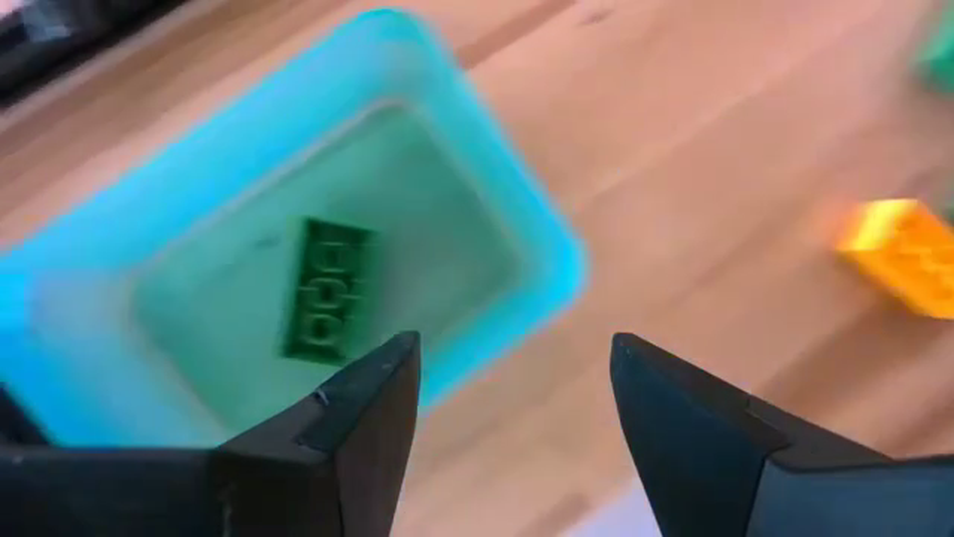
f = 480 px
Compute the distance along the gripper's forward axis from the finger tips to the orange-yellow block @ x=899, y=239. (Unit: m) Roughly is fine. Still 0.14 metres.
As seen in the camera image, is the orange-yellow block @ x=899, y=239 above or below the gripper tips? In the camera image, the orange-yellow block @ x=899, y=239 is above the gripper tips.
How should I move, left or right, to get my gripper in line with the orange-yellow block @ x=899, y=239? Right, judging by the image.
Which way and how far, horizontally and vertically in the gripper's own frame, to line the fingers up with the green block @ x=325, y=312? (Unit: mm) Move 80 millimetres to the left and 36 millimetres down.
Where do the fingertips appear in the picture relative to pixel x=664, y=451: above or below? The fingertips appear above pixel x=664, y=451 in the picture.
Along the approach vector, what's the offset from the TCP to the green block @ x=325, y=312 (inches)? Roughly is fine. It's 4 inches.
